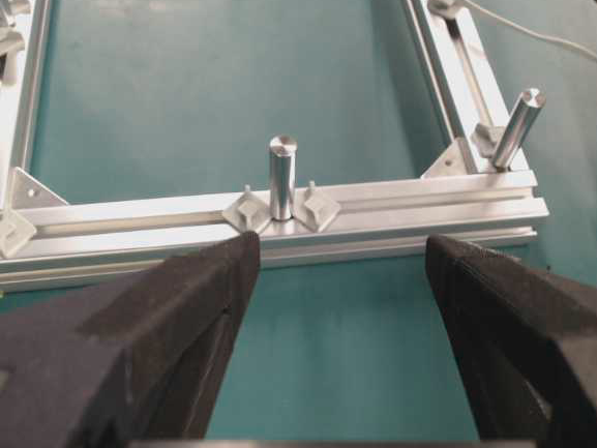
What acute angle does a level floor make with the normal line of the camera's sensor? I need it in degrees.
Approximately 57°.
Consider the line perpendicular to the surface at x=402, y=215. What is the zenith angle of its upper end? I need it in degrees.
Approximately 10°.
